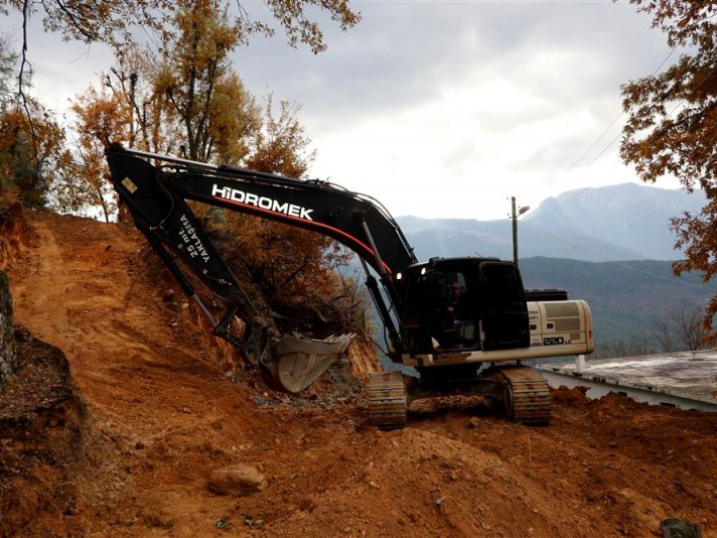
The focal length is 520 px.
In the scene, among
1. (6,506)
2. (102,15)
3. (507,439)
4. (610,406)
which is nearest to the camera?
(6,506)

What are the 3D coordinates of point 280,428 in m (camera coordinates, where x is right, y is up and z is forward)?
(-1.19, -2.43, 7.90)

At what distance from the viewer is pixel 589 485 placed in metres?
5.46

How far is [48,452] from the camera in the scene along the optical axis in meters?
4.42

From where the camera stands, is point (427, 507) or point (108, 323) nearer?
point (427, 507)

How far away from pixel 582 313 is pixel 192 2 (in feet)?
24.4

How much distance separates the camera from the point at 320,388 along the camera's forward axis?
12.7 m

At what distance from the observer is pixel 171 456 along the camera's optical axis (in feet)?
19.6

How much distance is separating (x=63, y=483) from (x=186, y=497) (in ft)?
3.79

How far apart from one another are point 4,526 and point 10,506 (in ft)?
0.45

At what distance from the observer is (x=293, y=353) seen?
7.34 meters

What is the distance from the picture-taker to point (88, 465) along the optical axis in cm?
498

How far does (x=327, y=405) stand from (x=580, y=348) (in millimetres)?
4654

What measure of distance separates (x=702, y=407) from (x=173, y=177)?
1111cm

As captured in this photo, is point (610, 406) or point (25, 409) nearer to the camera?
point (25, 409)

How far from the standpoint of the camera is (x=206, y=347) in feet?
33.4

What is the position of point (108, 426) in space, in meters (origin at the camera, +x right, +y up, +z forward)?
(-2.97, -1.87, 6.13)

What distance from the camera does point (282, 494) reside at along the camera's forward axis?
5.03m

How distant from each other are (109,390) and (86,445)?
2249mm

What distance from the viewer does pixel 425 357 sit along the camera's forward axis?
7671 mm

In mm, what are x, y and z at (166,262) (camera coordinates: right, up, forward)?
(-2774, 94, 7479)

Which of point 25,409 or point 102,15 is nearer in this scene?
point 25,409

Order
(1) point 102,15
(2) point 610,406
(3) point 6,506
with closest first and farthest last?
(3) point 6,506, (1) point 102,15, (2) point 610,406
